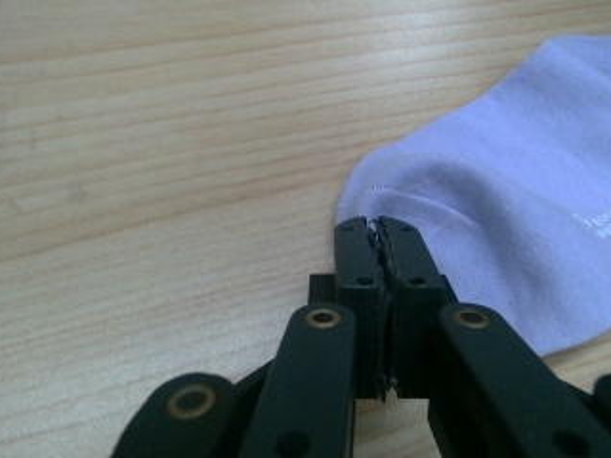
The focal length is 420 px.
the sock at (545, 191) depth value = 12.0 cm
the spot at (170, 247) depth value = 11.8 cm
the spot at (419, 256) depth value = 8.3 cm
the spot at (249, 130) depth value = 14.0 cm
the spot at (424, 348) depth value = 7.5 cm
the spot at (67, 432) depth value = 9.6 cm
